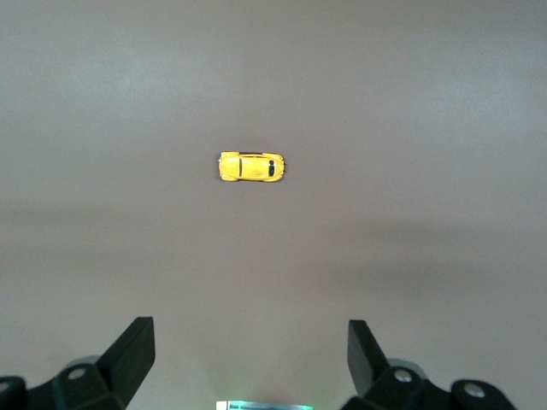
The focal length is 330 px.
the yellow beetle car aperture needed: 1.7 inches
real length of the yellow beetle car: 4.2 inches
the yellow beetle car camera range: 20.6 inches
